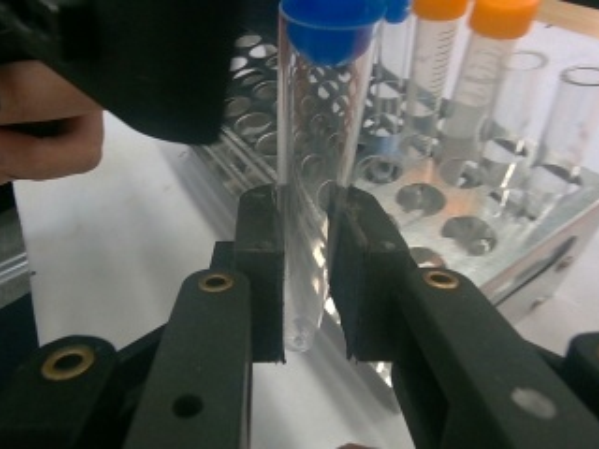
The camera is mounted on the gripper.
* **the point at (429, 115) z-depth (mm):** 196
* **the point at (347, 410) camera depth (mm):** 181
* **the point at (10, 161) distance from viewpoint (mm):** 144
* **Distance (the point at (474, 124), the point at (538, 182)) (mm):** 34
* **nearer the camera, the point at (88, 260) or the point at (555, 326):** point at (555, 326)
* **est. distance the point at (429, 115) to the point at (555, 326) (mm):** 116
